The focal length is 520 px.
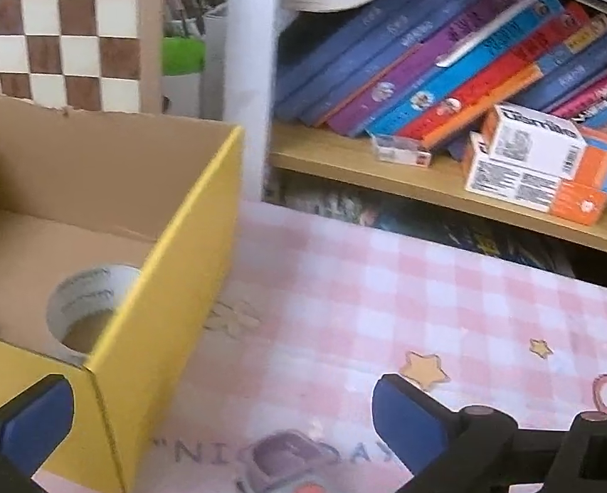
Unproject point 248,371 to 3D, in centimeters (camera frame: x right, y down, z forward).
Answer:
(-3.5, 8.2, 33.8)

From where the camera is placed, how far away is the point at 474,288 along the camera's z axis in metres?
0.44

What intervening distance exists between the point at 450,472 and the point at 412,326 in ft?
1.07

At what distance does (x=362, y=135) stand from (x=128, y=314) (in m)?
0.39

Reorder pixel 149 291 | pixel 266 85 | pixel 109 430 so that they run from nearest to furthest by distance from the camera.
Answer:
pixel 109 430 → pixel 149 291 → pixel 266 85

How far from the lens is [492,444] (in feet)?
0.26

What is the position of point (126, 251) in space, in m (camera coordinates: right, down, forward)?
(-0.141, 0.004, 0.407)

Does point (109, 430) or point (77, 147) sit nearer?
point (109, 430)

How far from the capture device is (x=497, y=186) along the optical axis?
0.47 meters

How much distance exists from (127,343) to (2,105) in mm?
266

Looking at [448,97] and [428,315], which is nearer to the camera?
[428,315]

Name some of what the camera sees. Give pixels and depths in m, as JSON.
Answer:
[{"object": "yellow cardboard box", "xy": [161, 295], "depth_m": 0.245}, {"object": "pink checked mat", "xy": [452, 324], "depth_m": 0.400}, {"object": "small purple car", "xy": [292, 476], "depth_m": 0.239}]

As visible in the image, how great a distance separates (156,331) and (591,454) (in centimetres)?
21.2

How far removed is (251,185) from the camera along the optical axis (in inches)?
19.21

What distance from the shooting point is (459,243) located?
578 millimetres

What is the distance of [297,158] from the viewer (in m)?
0.49

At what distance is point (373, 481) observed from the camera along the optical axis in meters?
0.29

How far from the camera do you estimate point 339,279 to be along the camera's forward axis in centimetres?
42.3
